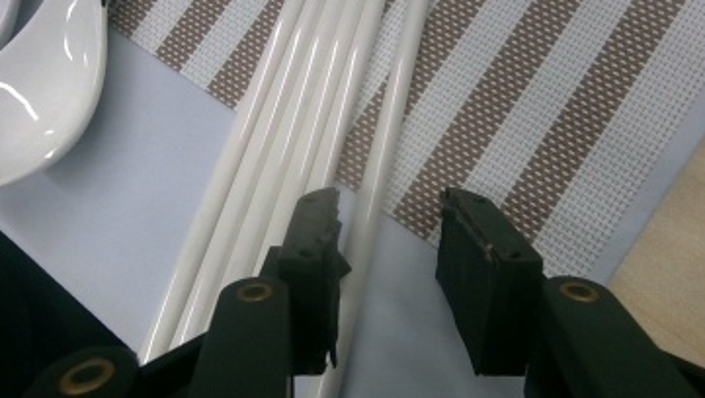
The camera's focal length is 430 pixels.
1. Could you estimate how far the point at 237,274 is from the camera? No need to be exact.
117 millimeters
2. Give the 3D distance separating the spoons at 26,77 and the point at 543,18. No need to be exact.
153 millimeters
3. How far is the spoons at 26,77 from where the picture was taken? No need to be exact.
125 millimeters
4. From where this photo was taken, how far away is the point at 307,6? No need to be exact.
124 millimeters
5. What is the depth value of the point at 321,14? No need to be exact.
124 millimeters
6. Estimate depth: the point at 40,16. No need to be exact.
128 millimeters
